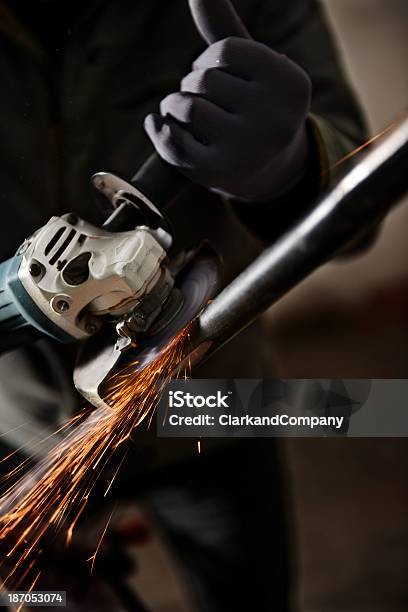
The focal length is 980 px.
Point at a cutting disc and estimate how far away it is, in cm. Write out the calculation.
Position in the image: (152, 343)
Endpoints: (78, 389), (216, 271)
Span in pixels = sqrt((216 - 78)**2 + (389 - 271)**2) = 182 px
Actual span ~ 12.5 cm
Distance from the camera = focal length * actual span / span in pixels = 980 * 12.5 / 182 = 67.3 cm
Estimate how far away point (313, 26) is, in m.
0.773
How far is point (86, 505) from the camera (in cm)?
77.9
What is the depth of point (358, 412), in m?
0.776
